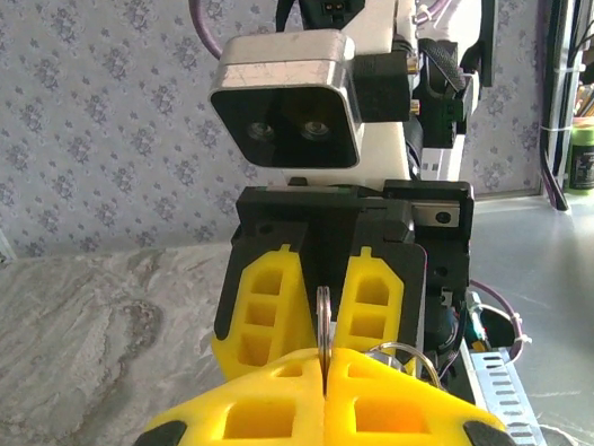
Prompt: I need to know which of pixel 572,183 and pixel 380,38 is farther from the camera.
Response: Pixel 572,183 is the more distant one.

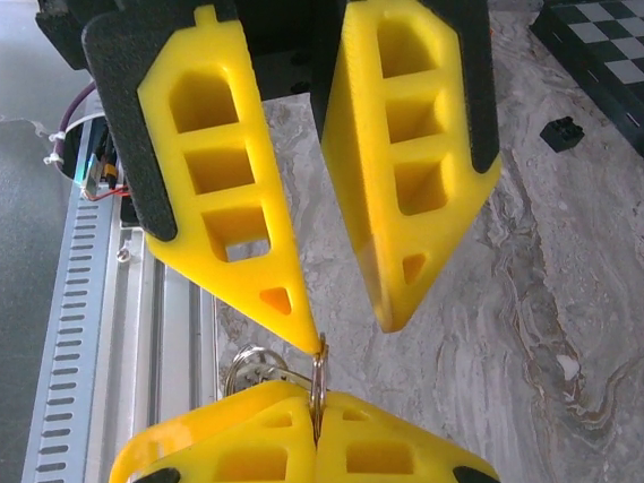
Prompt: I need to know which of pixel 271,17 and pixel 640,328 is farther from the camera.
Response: Pixel 640,328 is the more distant one.

